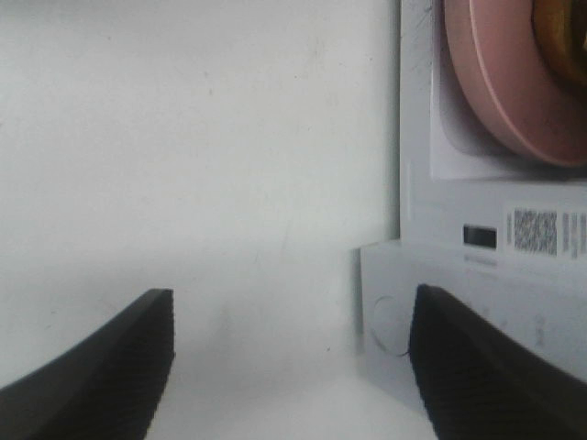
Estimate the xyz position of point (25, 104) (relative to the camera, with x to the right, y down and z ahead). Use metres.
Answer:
(-0.133, -0.049, 0.229)

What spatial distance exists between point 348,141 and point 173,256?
140mm

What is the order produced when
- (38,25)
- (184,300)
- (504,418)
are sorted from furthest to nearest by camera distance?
(184,300)
(38,25)
(504,418)

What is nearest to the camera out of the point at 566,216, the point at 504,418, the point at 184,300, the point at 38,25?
the point at 504,418

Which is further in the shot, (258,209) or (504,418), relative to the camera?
(258,209)

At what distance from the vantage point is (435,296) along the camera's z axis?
0.360 ft

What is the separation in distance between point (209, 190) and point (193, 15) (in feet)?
0.330

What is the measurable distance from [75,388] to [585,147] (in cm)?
34.1

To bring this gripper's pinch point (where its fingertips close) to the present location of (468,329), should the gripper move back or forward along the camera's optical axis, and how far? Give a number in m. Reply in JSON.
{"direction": "back", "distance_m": 0.027}

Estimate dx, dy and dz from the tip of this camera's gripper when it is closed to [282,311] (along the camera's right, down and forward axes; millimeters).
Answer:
(-8, 40, 178)

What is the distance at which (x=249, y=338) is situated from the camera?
0.289 metres

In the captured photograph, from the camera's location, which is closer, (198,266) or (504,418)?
(504,418)

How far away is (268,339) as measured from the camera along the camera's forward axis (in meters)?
0.295

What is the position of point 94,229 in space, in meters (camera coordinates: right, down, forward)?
(-0.106, 0.015, 0.246)

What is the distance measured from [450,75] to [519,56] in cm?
6.0

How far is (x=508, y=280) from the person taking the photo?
209 millimetres

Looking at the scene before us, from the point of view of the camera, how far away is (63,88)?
0.236 metres

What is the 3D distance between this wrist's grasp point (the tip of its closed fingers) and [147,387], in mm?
39

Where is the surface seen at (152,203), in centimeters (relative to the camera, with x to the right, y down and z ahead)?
(-7.9, 0.0, 25.9)

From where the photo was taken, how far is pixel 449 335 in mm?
97

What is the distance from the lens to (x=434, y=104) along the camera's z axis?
0.947 ft

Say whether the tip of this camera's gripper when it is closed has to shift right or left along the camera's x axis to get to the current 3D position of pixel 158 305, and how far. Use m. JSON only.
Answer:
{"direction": "left", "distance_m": 0.031}

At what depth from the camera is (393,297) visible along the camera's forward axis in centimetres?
28.2

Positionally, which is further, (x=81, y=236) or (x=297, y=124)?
(x=297, y=124)

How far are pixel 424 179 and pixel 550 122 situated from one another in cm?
10.0

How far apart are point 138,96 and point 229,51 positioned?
6.1 cm

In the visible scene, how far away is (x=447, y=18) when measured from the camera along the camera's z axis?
0.925 ft
